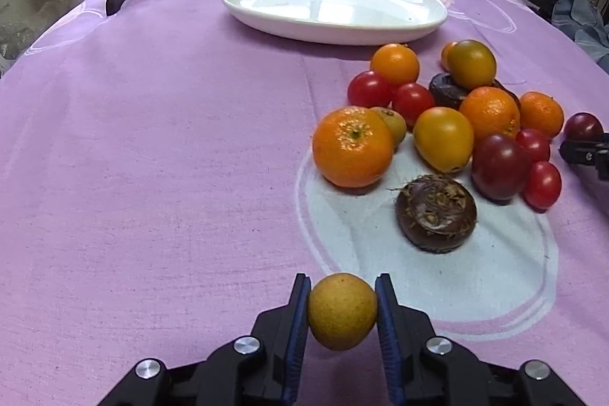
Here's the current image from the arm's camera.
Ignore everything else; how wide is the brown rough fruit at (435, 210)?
4.0 centimeters wide.

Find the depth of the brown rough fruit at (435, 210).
I'd say 15.3 centimeters.

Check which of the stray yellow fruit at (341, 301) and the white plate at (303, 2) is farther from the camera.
That's the white plate.

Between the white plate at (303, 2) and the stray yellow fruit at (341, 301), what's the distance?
Around 36.3 centimeters, point to point.

